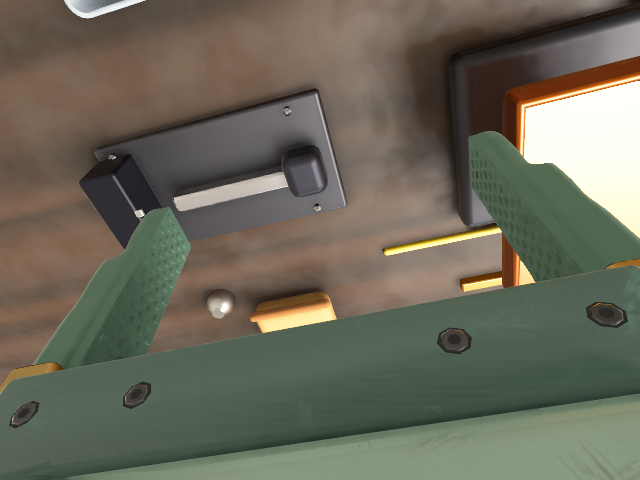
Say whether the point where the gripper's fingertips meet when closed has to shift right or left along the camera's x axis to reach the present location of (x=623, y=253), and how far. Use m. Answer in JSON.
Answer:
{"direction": "right", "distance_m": 0.061}

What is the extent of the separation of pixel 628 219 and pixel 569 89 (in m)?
0.10

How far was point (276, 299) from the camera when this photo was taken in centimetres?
41.8

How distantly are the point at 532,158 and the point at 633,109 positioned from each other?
0.149 feet

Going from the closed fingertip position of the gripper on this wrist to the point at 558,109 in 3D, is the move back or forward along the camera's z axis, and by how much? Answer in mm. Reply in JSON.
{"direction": "forward", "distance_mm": 31}

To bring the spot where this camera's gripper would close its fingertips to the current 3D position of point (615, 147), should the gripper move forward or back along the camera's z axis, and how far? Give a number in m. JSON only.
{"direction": "forward", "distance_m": 0.042}

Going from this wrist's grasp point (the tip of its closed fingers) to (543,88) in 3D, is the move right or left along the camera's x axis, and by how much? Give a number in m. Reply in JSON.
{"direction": "right", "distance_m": 0.096}

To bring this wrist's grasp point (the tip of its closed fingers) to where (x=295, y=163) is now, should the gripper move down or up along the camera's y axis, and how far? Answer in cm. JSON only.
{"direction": "up", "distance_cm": 3.7}

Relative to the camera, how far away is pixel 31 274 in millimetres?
396

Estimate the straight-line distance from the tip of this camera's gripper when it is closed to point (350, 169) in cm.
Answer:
18.5

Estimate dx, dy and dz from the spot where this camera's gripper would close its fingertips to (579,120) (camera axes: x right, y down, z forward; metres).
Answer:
(0.120, -0.038, 0.034)

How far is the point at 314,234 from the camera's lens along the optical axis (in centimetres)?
36.9

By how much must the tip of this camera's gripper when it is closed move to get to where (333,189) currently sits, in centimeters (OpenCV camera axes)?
(1.2, -2.5, 17.8)

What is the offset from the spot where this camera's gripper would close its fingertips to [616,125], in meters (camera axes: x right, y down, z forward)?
(0.138, -0.036, 0.036)

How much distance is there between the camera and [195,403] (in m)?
0.06

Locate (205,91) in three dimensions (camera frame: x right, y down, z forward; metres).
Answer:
(-0.083, -0.108, 0.293)

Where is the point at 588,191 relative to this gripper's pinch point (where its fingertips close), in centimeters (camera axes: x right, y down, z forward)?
(13.9, -0.8, 5.6)

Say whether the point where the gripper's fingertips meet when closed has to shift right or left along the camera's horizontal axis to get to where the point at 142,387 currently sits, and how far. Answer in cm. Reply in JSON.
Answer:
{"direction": "left", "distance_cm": 2.8}

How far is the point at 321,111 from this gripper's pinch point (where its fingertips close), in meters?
0.16

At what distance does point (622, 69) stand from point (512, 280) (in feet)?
0.37
